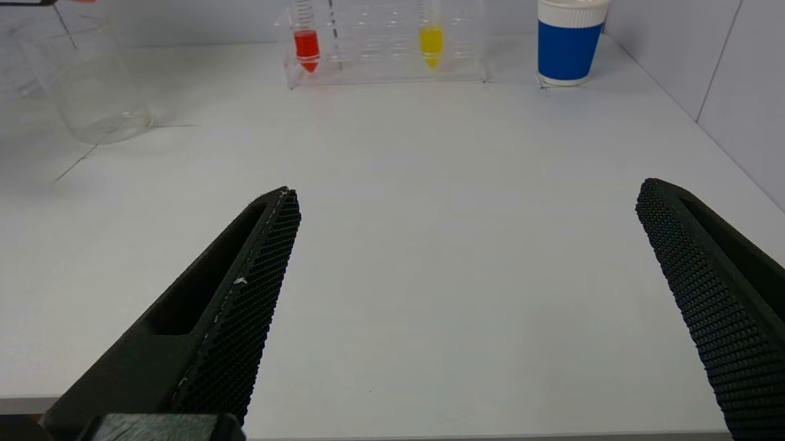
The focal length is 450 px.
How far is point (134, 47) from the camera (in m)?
0.682
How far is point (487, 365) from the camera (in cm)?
24.0
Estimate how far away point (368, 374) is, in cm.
23.8
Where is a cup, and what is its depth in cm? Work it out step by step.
Position in the image: (573, 6)
Edge pixels: (538, 36), (598, 36)
Apparent size = 598 − 538 = 60 px
Real size ≈ 6.3 cm
Distance from the camera = focal length × real size ÷ apparent size = 450 × 6.3 ÷ 60 = 47.2 cm
